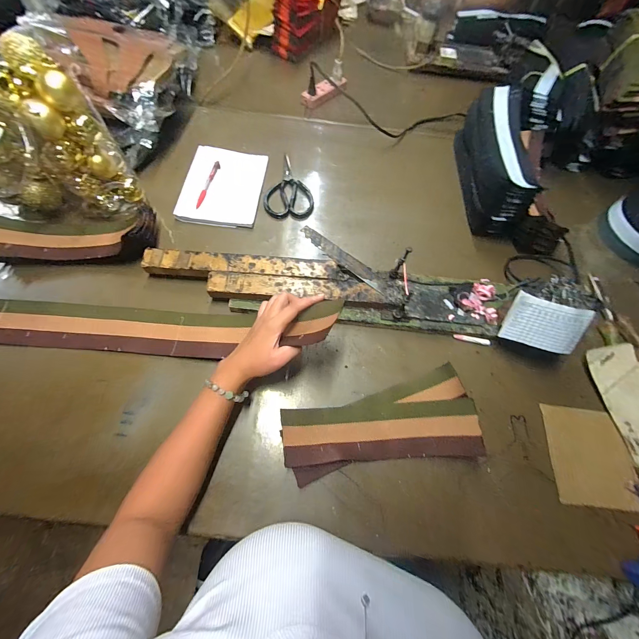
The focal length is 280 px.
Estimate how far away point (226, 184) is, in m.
0.581
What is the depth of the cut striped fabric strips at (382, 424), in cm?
40.0
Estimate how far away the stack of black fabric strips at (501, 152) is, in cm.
58.9
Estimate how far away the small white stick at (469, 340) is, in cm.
48.0
